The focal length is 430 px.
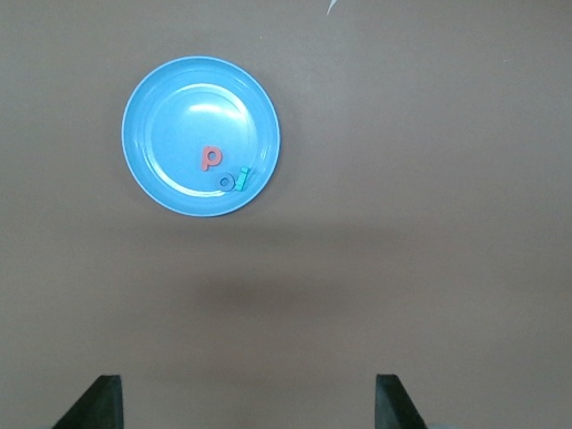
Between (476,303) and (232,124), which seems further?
(476,303)

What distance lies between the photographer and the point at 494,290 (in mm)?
605

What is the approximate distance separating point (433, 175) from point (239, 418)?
44.4 centimetres

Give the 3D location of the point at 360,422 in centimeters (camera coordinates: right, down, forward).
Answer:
(11.1, 30.9, 63.2)

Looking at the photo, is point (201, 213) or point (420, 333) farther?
point (420, 333)

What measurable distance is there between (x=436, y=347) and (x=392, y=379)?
525 mm

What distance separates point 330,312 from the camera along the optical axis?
23.72 inches

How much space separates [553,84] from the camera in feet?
1.84

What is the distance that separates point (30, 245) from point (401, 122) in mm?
527

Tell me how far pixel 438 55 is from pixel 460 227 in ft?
0.75

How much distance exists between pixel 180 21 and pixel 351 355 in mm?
505

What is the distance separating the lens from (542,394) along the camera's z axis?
2.075ft

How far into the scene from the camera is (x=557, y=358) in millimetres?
624

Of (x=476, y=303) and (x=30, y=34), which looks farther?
(x=476, y=303)

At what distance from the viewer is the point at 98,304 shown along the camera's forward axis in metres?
0.59

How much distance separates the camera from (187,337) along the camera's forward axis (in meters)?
0.60

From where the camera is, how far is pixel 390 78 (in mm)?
555

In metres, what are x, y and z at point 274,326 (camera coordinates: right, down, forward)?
(-0.017, 0.158, 0.604)

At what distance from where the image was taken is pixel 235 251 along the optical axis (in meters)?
0.58

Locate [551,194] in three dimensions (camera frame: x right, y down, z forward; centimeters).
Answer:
(35.9, -2.7, 58.5)

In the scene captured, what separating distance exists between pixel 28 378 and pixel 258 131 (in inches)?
19.20
